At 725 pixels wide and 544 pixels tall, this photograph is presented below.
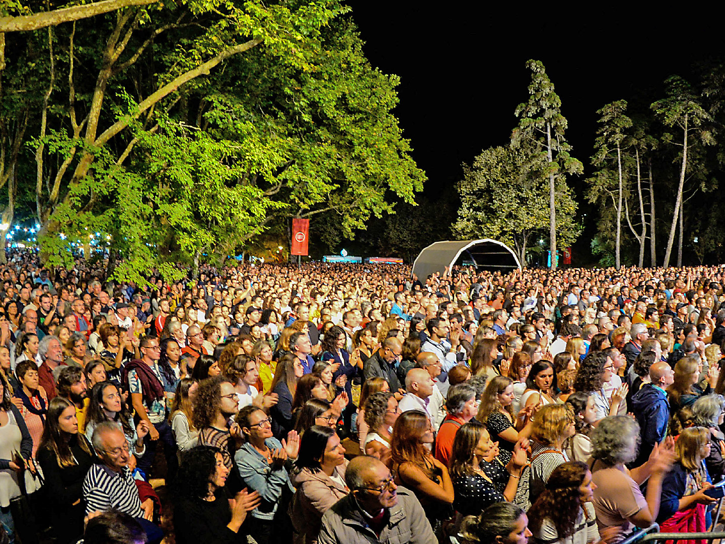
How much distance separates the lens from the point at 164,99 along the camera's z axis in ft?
60.6

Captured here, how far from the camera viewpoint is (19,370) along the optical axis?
219 inches

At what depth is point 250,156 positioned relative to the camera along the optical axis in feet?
52.4

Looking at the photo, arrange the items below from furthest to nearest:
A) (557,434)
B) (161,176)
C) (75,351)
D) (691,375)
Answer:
(161,176), (75,351), (691,375), (557,434)

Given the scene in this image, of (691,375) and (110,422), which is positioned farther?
(691,375)

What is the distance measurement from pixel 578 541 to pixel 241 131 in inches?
580

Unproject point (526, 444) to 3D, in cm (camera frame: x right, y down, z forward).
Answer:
(102, 107, 414)

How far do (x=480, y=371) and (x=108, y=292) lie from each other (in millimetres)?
12023

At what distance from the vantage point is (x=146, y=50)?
61.6ft

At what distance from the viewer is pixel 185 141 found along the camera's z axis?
15227 millimetres

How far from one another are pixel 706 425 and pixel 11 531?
4516mm

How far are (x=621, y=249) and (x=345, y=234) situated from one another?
27020 mm

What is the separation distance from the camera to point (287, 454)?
4279mm

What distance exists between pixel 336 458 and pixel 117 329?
4984 millimetres

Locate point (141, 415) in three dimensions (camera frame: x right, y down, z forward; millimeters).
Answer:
(-1832, 1188, 5442)

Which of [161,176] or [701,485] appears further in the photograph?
[161,176]

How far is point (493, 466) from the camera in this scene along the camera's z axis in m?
3.92

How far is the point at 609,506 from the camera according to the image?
3.52m

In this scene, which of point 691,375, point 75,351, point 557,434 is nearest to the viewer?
point 557,434

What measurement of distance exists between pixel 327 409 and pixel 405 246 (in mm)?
53040

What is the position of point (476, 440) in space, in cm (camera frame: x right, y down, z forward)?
(65, 96, 377)

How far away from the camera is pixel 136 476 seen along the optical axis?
405 centimetres

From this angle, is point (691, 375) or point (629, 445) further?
point (691, 375)
